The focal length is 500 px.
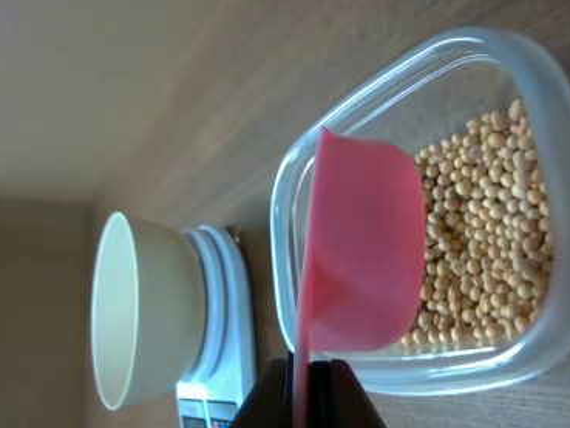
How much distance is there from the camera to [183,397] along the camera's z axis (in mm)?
509

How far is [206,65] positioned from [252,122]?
0.16m

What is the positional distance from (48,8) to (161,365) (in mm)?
419

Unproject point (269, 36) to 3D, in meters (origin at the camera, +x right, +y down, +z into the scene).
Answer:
(-0.013, -0.159, 0.444)

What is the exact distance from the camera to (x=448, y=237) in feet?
0.71

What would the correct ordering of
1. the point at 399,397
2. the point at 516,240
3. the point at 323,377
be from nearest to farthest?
the point at 323,377 → the point at 516,240 → the point at 399,397

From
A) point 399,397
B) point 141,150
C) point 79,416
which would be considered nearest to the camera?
point 399,397

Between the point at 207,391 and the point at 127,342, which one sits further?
the point at 127,342

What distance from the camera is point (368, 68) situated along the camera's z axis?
0.32 metres

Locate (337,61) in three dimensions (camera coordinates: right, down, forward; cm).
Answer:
(3.7, -10.8, 35.0)

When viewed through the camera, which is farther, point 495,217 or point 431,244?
point 431,244

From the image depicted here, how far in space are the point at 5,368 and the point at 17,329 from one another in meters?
0.08

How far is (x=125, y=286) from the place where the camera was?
51.9 cm

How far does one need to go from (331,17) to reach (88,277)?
3.098 ft

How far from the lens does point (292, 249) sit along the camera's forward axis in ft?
0.84

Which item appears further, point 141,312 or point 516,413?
point 141,312

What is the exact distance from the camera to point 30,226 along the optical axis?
114.1 centimetres

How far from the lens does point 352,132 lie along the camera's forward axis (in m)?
0.23

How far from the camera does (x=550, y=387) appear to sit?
201mm

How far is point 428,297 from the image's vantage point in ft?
0.71

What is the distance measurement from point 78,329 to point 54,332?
0.05 m

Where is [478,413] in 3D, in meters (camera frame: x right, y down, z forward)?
(0.091, 0.093, 0.232)
